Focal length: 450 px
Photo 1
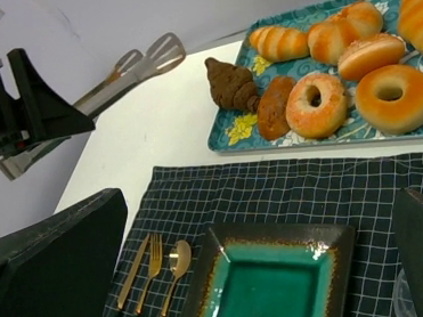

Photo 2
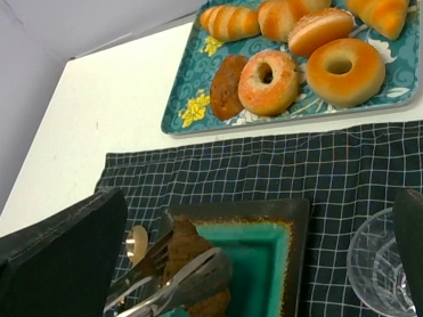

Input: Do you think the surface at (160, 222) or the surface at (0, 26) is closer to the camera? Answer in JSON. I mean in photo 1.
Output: {"estimate": "surface at (160, 222)"}
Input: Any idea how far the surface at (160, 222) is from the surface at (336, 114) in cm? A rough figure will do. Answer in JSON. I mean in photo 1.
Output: {"estimate_cm": 31}
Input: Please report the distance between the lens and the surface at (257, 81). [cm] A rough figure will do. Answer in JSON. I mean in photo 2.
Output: {"estimate_cm": 57}
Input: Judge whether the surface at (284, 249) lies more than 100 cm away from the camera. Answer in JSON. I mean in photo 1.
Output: {"estimate": false}
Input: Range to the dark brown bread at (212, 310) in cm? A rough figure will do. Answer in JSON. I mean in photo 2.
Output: {"estimate_cm": 44}
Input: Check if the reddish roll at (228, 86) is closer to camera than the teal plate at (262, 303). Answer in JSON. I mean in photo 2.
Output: {"estimate": false}
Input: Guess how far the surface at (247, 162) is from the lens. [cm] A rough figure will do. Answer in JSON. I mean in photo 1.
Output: {"estimate_cm": 64}
